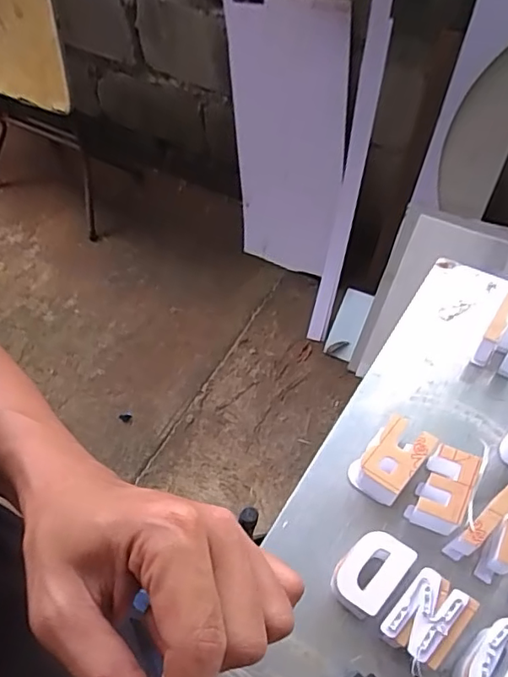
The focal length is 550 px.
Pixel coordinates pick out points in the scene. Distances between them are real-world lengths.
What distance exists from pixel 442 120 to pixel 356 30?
298mm

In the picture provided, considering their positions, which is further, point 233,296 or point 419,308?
point 233,296

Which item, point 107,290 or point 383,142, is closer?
point 383,142

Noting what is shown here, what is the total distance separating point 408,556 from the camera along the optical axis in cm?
53.8

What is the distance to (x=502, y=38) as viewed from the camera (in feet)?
4.350

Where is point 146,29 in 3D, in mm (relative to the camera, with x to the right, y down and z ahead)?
(-312, -802, 1839)

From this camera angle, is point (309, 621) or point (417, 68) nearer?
point (309, 621)

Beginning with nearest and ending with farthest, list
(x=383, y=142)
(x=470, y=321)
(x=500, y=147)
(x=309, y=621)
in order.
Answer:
(x=309, y=621) < (x=470, y=321) < (x=500, y=147) < (x=383, y=142)

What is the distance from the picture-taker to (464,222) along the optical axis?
1533 mm

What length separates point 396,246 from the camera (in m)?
1.633

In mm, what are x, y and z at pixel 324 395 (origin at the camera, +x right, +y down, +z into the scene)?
(201, 193, 1616)

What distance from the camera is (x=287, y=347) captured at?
1.729 meters

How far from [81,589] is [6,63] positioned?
191.6cm

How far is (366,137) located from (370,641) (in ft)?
4.779

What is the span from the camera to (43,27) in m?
1.645

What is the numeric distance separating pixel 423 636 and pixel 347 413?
29.6cm

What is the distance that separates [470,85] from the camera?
1.435m

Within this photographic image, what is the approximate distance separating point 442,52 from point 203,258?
0.865 metres

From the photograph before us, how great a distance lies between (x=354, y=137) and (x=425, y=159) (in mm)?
243

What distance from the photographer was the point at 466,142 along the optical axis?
4.984 ft

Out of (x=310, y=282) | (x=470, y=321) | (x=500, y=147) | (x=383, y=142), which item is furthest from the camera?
(x=310, y=282)

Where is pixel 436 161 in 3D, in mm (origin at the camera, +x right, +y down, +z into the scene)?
(451, -394, 1591)

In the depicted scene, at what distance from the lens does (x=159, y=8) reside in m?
1.781
